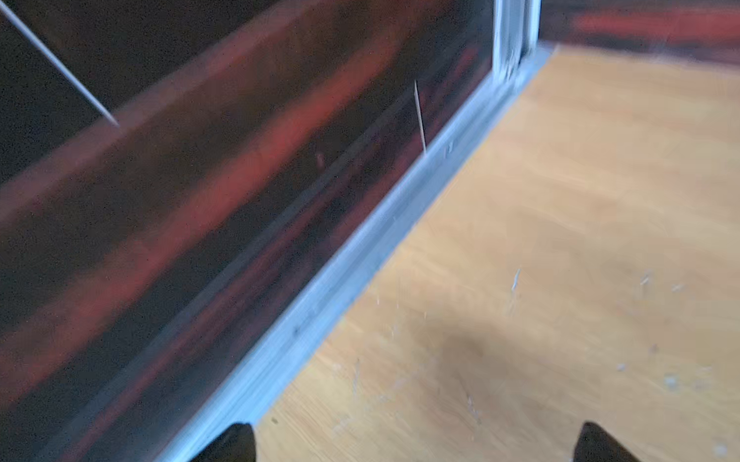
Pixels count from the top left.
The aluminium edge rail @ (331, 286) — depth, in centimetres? Maybe 28 centimetres.
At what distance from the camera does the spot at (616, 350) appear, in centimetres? Its depth is about 18 centimetres.
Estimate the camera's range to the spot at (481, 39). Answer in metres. Its depth is about 0.44 metres.
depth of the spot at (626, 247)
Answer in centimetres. The depth is 22 centimetres.
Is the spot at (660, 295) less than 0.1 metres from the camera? No
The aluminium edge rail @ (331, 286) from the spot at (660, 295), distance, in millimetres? It's about 237 millimetres.
